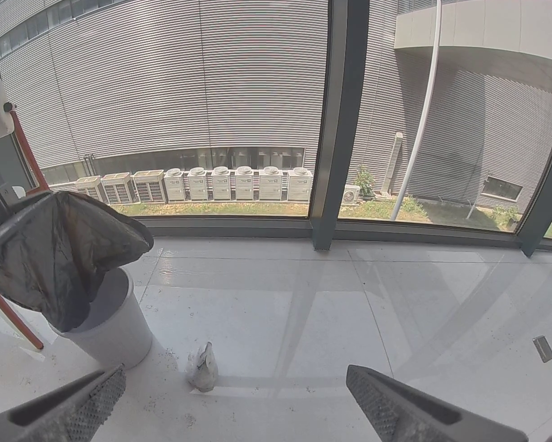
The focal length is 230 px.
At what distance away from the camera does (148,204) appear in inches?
39.60

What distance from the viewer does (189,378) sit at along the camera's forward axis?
0.475 metres

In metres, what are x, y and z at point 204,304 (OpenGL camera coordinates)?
(-0.228, -0.268, -0.704)

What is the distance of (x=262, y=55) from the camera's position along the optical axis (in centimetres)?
74.3

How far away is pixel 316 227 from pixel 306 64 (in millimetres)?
617

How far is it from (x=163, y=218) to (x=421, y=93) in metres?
1.240

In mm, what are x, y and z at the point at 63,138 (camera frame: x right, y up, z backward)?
(-927, 416, -773)

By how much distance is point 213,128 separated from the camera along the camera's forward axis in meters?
0.866

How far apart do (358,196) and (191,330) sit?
89.0 cm

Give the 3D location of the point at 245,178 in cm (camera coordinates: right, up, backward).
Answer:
(-12.7, 18.2, -99.0)

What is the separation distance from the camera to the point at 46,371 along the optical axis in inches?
15.35

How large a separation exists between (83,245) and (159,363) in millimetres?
401

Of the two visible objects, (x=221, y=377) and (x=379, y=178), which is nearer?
(x=221, y=377)

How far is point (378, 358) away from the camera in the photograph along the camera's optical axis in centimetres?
59.2

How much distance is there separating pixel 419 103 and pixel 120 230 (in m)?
1.115

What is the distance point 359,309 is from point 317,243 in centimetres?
32.7

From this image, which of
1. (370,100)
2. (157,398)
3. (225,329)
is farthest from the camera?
(370,100)

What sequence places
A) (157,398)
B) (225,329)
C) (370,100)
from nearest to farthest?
(157,398) → (225,329) → (370,100)

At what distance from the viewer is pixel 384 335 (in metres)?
0.657

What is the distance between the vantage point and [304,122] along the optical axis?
0.886 m

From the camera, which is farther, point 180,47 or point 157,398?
point 180,47

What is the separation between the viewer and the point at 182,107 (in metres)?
0.807

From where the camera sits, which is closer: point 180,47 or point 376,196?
point 180,47
